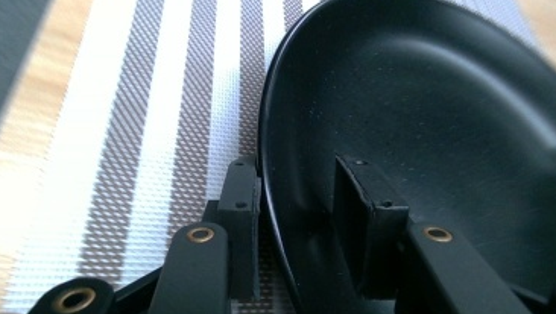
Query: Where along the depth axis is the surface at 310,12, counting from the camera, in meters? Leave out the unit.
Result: 0.117
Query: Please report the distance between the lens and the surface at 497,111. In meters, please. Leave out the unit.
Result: 0.183
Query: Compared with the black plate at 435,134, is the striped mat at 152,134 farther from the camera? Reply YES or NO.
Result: NO
